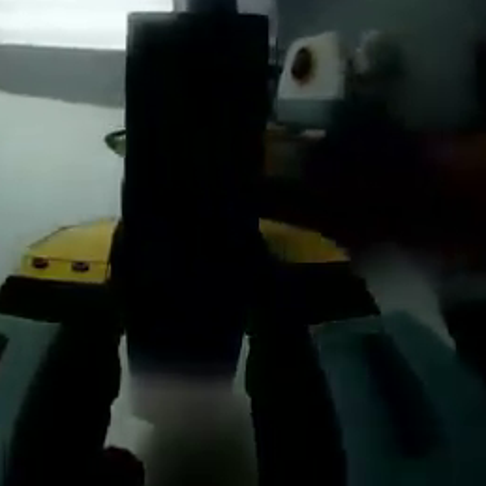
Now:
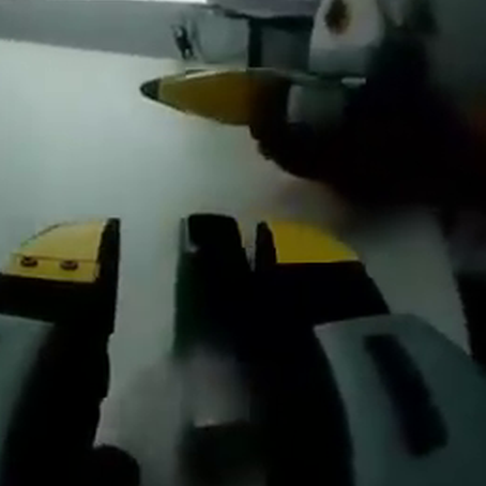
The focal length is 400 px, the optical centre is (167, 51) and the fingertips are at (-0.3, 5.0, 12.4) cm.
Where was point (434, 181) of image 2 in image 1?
[409, 218]
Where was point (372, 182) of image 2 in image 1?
[348, 223]
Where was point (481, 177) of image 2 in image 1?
[455, 212]
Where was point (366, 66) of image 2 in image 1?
[331, 117]
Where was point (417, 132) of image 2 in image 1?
[391, 176]
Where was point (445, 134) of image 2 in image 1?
[418, 177]
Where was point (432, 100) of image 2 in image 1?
[406, 141]
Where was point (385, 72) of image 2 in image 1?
[352, 120]
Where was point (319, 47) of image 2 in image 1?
[286, 97]
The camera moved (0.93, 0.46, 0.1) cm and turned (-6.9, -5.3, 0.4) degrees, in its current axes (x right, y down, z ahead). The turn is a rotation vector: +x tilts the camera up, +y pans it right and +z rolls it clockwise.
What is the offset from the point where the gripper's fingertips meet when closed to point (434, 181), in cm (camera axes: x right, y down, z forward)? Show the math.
Match in image 1: (409, 218)
Lens distortion: too large to triangulate
Depth by eye ≈ 23.7 cm
Right of the camera ≈ 19.9 cm
Down from the camera ≈ 9.7 cm
Offset = (right, down, depth) - fingertips = (19.9, 9.7, 23.7) - (-0.3, 5.0, 12.4) = (20.2, 4.7, 11.3) cm
Between the fingers? no
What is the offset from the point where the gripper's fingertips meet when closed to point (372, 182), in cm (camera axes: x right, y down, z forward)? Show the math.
Match in image 1: (348, 223)
Lens distortion: large, but it has little effect on this depth
Without the rotation = (348, 223) rotated by (6.9, 5.3, -0.4) degrees = (386, 174)
Shift in x = 386 - 372 = 14 px
Pixels from centre = 386 - 167 = 219 px
Depth = (focal length * move right - pixels from centre * move ahead) / shift = (400 * 0.93 - 219 * 0.1) / 14 = (372 - 21.9) / 14 = 350.1 / 14 = 25.0 cm
Right of the camera ≈ 14.8 cm
Down from the camera ≈ 9.5 cm
Offset = (right, down, depth) - fingertips = (14.8, 9.5, 25.0) - (-0.3, 5.0, 12.4) = (15.1, 4.5, 12.6) cm
Between the fingers? no
